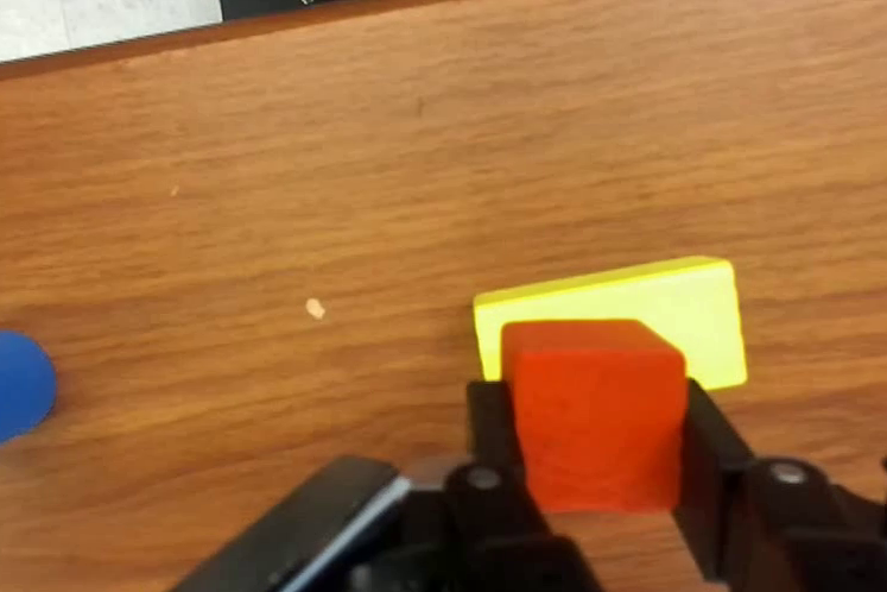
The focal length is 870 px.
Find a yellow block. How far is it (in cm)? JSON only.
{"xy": [677, 293], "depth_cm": 19.9}
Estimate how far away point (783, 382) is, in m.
0.230
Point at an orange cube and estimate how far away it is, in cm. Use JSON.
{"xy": [593, 373], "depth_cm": 15.6}
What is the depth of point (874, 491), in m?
0.233
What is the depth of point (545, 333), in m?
0.174
